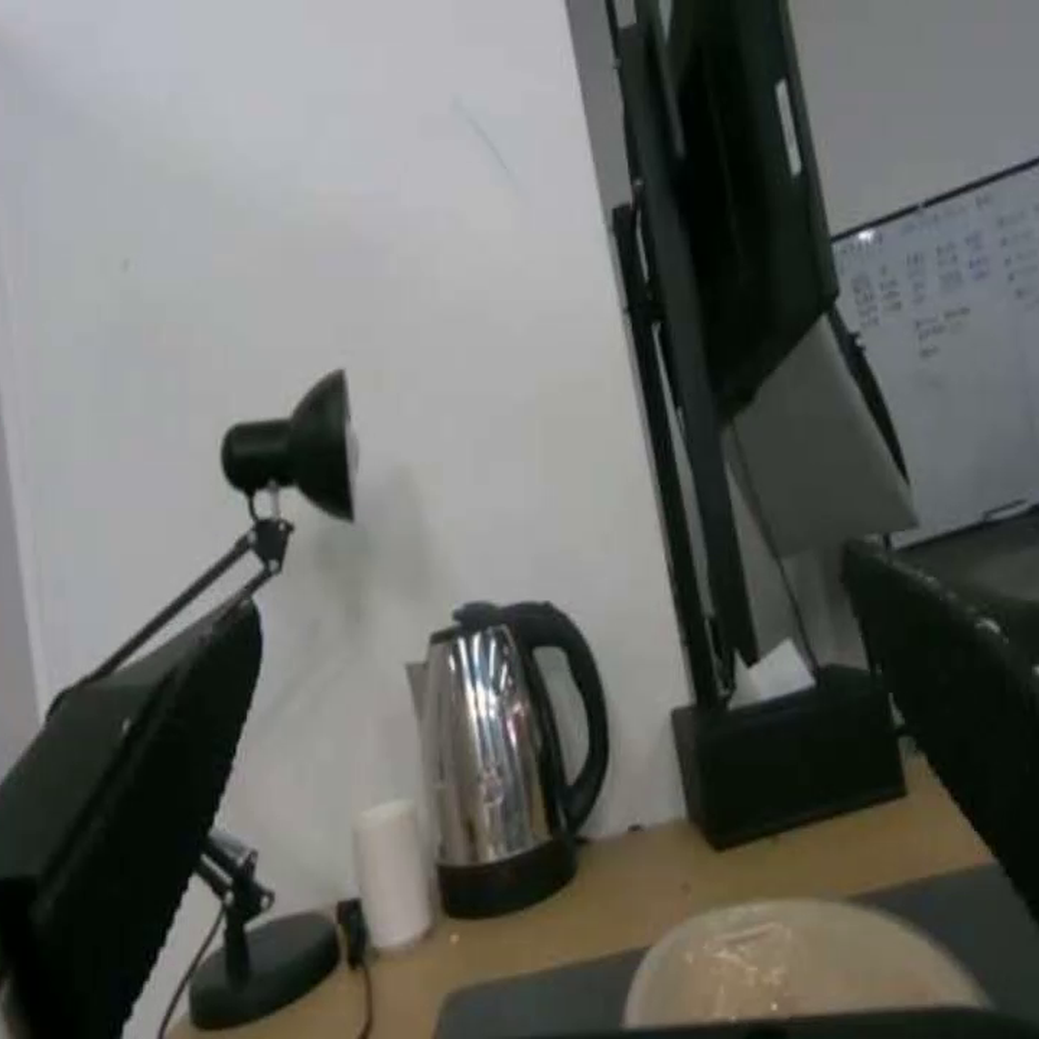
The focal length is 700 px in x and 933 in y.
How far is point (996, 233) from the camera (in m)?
2.432
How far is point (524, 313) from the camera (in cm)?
86.1
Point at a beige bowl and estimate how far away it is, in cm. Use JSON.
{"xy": [756, 961], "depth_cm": 38.5}
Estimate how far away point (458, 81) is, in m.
0.882
